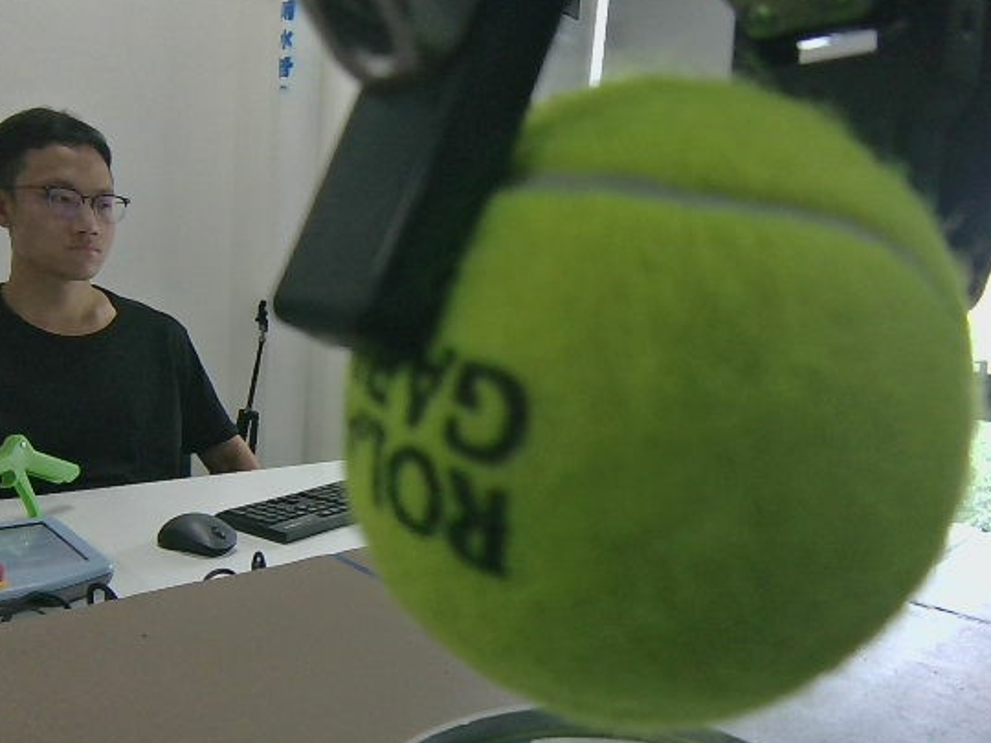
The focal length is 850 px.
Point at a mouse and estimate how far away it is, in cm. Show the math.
Position in the image: (191, 532)
Endpoints: (161, 526), (235, 540)
Apparent size = sqrt((235 - 161)^2 + (540 - 526)^2) = 75 px
Actual size ≈ 9.4 cm
Distance from the camera = focal length * actual size / apparent size = 850 * 9.4 / 75 = 106.5 cm
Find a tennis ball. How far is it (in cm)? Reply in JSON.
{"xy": [661, 474], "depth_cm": 10.3}
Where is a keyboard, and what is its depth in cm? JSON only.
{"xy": [301, 514], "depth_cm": 124.3}
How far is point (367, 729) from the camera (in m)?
0.528
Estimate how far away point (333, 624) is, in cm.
67.7
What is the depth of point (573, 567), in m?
0.107
